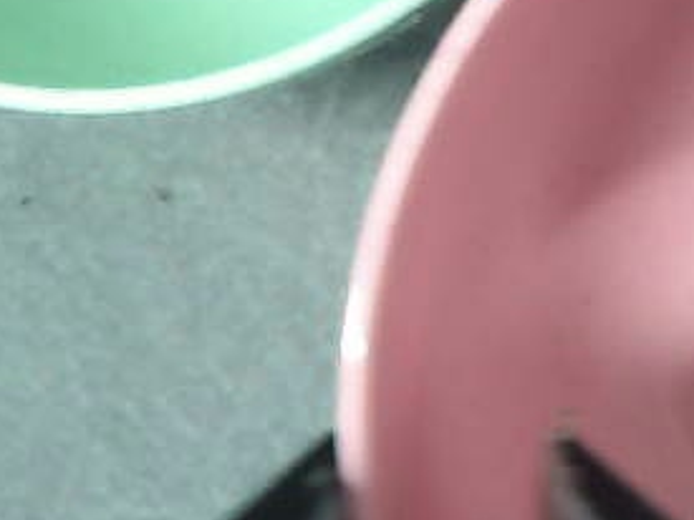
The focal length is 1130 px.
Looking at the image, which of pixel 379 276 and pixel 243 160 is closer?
pixel 379 276

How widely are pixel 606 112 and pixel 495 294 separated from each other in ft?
0.100

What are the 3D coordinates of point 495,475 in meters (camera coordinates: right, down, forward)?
(0.021, 0.030, 0.156)

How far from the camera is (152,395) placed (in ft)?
0.719

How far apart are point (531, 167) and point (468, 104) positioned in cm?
2.8

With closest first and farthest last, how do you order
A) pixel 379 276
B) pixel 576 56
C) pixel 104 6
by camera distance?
pixel 379 276, pixel 576 56, pixel 104 6

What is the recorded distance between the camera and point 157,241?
0.218 meters

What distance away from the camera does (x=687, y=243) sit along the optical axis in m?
0.187

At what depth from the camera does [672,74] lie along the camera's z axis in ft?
0.534

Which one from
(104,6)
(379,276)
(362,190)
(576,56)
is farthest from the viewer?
(362,190)

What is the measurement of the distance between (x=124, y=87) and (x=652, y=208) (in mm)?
87

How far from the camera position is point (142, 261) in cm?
21.9

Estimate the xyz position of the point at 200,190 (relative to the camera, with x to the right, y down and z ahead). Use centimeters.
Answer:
(-2.7, -1.3, 21.6)

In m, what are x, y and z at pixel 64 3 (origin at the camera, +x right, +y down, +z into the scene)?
(-0.043, -0.039, 0.179)

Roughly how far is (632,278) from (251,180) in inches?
2.90

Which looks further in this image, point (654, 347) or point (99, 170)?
point (99, 170)

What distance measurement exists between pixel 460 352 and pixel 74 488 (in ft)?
0.336

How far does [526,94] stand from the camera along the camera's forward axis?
0.448 feet

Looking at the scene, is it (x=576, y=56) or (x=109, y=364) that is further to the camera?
(x=109, y=364)

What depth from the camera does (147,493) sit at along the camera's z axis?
0.723 feet

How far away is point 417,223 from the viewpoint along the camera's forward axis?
0.417 feet

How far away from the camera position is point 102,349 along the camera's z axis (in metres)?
0.221

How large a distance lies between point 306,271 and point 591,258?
0.192ft
